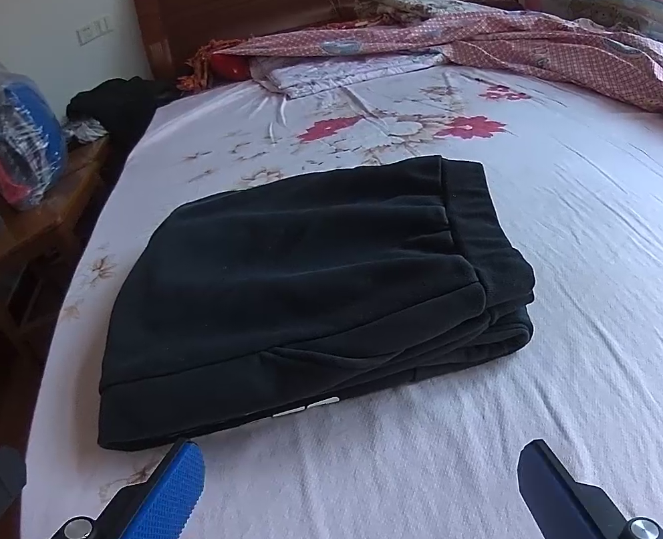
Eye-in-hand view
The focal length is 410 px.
| depth reading for the point at column 553, row 99 | 68.2 centimetres |
| front-most of the point at column 111, row 295, the point at column 503, row 467 | the point at column 503, row 467 |
| the point at column 216, row 63 depth from viewpoint | 123.5 centimetres |
| sensor-to-point at column 659, row 279 distance | 28.4 centimetres |
| measured depth of the point at column 190, row 80 | 125.8 centimetres |
| the point at column 344, row 459 depth estimate | 22.4 centimetres |
